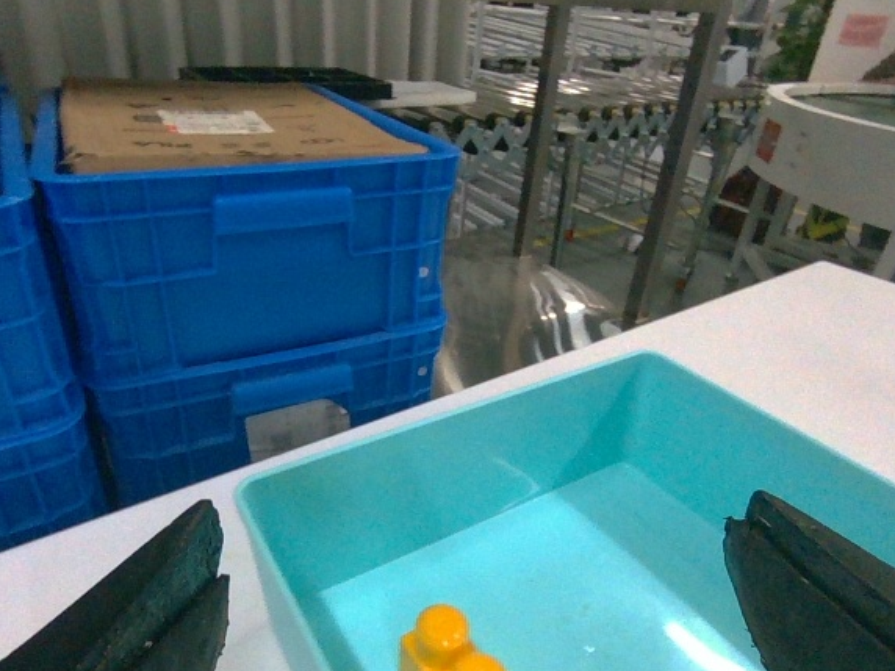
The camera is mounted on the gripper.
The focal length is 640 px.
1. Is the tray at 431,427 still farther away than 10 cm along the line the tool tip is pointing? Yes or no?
Yes.
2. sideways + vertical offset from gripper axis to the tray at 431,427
Left 0.5 cm and down 15.3 cm.
